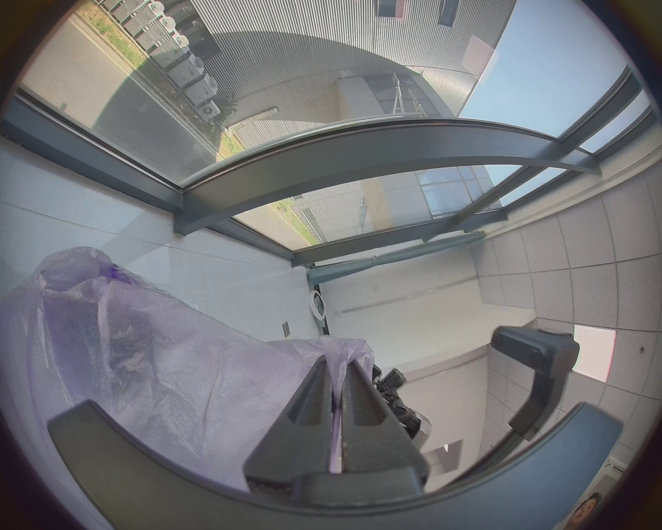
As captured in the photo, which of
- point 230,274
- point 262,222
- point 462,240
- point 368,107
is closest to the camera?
point 368,107

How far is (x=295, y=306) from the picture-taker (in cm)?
186.4

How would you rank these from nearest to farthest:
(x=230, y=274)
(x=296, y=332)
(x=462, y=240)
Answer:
(x=230, y=274) → (x=296, y=332) → (x=462, y=240)

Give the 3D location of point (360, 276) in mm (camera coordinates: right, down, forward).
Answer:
(486, 182, 2974)

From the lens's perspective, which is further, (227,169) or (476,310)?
(476,310)

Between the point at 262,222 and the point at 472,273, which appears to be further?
the point at 472,273

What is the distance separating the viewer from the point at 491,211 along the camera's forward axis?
5.921 ft

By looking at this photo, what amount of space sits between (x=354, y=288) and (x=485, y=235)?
7.767ft

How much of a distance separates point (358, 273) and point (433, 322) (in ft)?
5.300

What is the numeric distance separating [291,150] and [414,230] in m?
1.768

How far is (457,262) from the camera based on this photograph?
2.812 metres

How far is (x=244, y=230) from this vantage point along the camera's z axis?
102.7cm

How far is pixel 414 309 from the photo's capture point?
2.860m

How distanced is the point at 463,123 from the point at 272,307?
1.522 meters

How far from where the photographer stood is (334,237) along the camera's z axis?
6.102 ft

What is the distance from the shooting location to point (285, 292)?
5.478 feet

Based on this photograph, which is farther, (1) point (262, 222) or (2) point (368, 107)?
(1) point (262, 222)

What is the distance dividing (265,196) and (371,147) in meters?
0.360

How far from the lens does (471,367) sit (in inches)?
107.25

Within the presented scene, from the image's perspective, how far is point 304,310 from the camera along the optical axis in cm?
216.6

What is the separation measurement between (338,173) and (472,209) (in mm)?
1798

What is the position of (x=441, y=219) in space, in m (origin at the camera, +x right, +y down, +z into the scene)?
(1.288, -0.539, 1.866)

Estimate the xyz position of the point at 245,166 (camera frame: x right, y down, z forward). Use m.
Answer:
(-0.285, -0.328, 0.516)
